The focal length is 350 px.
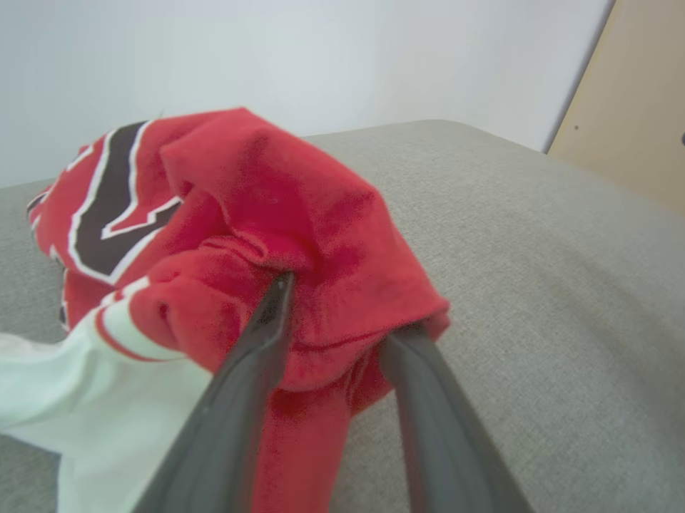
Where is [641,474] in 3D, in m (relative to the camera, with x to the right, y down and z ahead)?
(0.147, 0.107, 0.160)

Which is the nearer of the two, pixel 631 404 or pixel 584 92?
pixel 631 404

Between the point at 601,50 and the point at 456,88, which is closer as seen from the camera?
the point at 456,88

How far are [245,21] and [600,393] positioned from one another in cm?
57.6

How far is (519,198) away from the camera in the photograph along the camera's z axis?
1.176 ft

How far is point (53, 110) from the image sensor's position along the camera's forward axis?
394 millimetres

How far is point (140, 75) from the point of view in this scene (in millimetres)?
434

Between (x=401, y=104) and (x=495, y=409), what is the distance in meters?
0.69

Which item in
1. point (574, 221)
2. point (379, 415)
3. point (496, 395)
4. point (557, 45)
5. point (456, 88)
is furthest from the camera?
point (557, 45)

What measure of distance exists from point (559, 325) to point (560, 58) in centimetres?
112.1

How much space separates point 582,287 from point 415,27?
23.93 inches

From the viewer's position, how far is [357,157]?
381 mm

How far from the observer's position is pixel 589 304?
0.25 meters

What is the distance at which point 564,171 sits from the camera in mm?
470

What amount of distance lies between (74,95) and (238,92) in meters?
0.21

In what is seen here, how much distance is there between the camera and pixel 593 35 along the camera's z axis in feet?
3.44

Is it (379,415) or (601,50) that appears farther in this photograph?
(601,50)

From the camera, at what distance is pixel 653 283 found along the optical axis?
0.28m

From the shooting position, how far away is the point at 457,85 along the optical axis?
810 mm

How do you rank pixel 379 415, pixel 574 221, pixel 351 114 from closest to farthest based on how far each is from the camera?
pixel 379 415 < pixel 574 221 < pixel 351 114

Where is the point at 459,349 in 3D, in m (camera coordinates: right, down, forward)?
(0.065, 0.052, 0.191)

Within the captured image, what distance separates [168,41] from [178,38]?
0.01m

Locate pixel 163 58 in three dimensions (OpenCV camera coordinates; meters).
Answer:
(-0.235, -0.260, 0.440)
